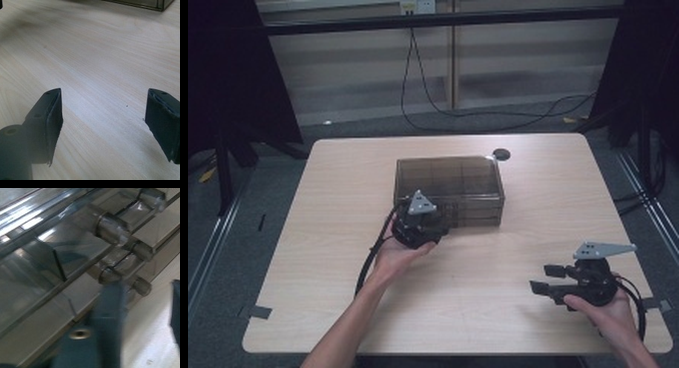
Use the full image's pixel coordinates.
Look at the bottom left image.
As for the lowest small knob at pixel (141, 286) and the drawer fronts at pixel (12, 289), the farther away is the lowest small knob.
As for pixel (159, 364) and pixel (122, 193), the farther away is pixel (159, 364).
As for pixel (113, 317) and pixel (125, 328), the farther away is pixel (125, 328).
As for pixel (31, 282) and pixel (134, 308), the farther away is pixel (134, 308).
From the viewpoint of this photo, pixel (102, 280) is 11 cm away.
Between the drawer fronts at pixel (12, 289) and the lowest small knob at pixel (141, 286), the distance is 9 cm.
